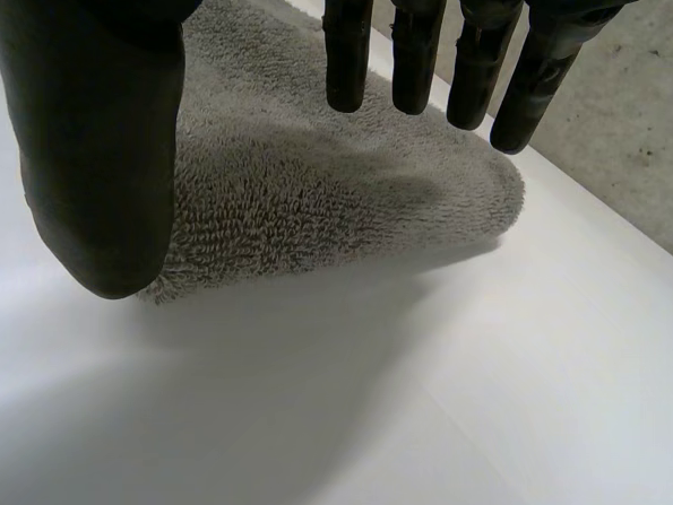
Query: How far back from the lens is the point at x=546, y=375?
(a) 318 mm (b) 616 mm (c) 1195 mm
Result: (a)
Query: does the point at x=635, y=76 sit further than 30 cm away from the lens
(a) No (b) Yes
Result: (b)
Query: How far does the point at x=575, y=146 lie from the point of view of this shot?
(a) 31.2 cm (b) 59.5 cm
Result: (b)
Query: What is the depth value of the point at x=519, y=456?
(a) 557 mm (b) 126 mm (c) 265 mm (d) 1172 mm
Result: (c)
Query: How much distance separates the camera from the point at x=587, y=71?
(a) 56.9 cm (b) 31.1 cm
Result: (a)
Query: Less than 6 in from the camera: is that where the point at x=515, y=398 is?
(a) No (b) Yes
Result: (a)
